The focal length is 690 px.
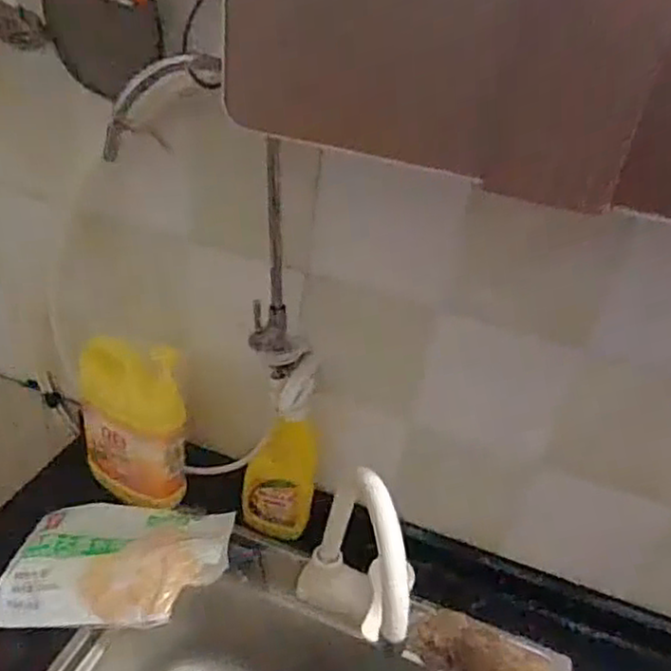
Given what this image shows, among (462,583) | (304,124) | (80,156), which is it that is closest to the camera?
(304,124)

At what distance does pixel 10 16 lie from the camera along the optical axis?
0.675 metres

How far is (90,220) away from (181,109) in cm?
18.9

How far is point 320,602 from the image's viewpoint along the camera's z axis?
776 mm

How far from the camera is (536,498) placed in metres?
0.819

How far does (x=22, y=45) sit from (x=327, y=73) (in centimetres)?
32.7

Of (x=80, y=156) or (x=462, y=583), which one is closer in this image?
(x=80, y=156)

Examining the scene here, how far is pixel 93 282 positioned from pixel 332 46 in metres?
0.450

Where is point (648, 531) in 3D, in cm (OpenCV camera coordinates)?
(36.3, 23.0, 80.5)

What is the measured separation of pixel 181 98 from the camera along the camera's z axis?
0.706 metres

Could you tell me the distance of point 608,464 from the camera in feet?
2.563

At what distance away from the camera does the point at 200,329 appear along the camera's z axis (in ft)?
2.775

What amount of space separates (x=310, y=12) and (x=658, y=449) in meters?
0.553

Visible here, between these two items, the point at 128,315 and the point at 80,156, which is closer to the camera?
the point at 80,156

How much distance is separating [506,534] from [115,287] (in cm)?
57.1

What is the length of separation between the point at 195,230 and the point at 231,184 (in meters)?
0.076

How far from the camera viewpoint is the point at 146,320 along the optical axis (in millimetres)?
864

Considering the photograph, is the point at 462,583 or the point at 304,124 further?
the point at 462,583

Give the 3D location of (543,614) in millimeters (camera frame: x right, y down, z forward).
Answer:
(251, 338, 811)

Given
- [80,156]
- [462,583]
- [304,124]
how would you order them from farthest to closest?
1. [462,583]
2. [80,156]
3. [304,124]

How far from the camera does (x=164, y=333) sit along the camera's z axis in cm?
86.6

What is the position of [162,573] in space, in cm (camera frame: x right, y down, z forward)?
(-18.7, 25.7, 70.6)

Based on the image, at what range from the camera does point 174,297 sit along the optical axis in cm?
83.4
